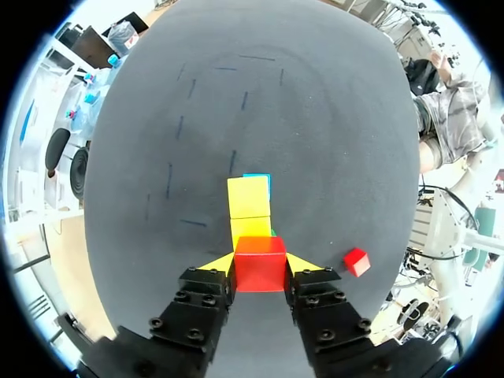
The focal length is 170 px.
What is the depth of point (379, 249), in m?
0.230
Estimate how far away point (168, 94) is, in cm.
19.7
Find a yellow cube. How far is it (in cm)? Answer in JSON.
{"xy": [247, 192], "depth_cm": 12.2}
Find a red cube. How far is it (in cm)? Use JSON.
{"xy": [356, 261], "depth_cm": 19.7}
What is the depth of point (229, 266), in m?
0.089
